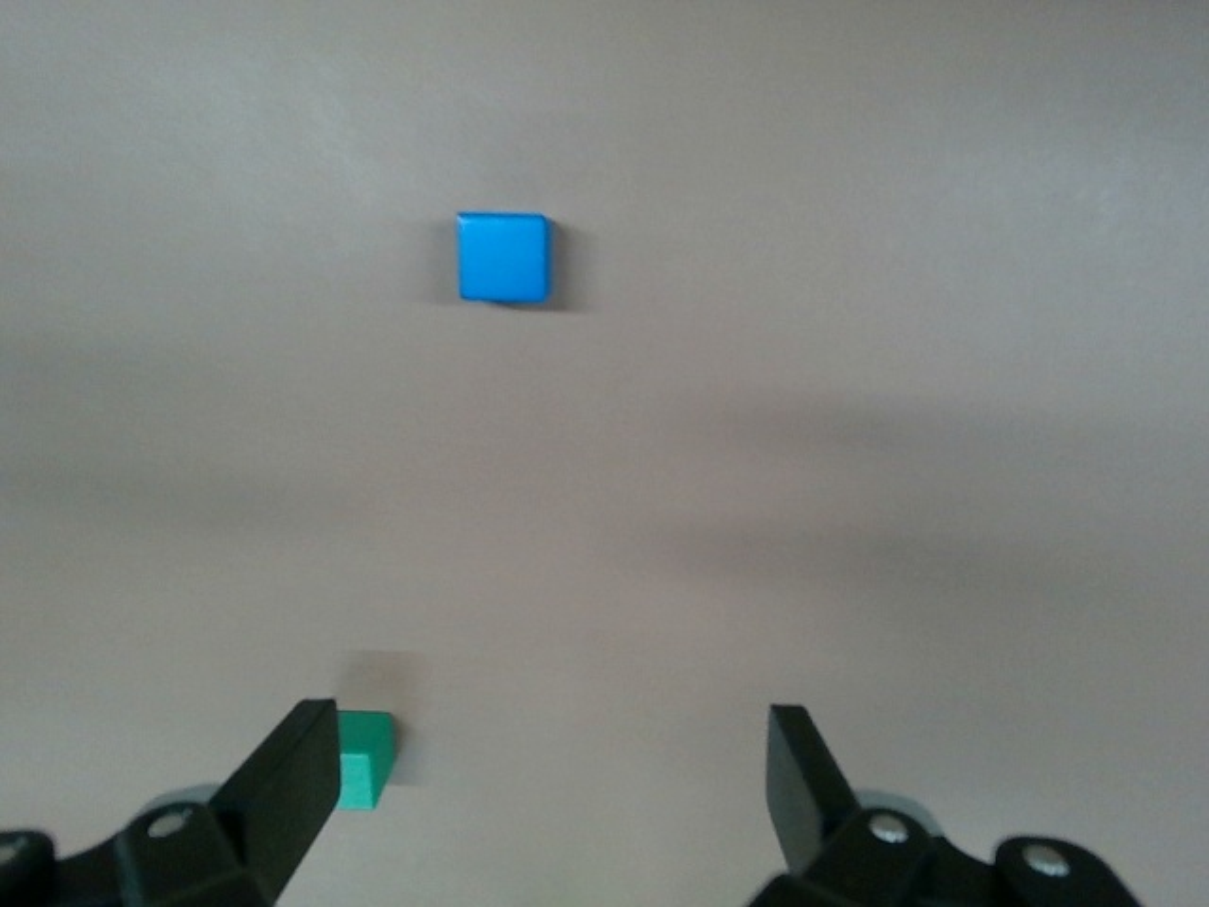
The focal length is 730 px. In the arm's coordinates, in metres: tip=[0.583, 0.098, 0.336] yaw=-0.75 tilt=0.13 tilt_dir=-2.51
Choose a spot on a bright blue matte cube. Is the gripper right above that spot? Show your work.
Bright blue matte cube: at (501, 246)
Where the gripper would land: (600, 424)
Gap right in the image ≈ -0.053 m
Gap up in the image ≈ 0.116 m
Image right, in the arm's axes = (cos(yaw), sin(yaw)) = (cos(-0.75), sin(-0.75)) = (0.732, -0.682)
Image up, in the arm's axes = (-sin(yaw), cos(yaw)) = (0.682, 0.732)
Move = gap right * image right + gap up * image up = -0.053 * (0.732, -0.682) + 0.116 * (0.682, 0.732) = (0.040, 0.121) m
Goal = tip + move = (0.583, 0.098) + (0.040, 0.121) = (0.623, 0.219) m
Length of the move = sqrt(0.040^2 + 0.121^2) = 0.127 m
Lined up (within 0.02 m)? 0.127 >= 0.02, so no
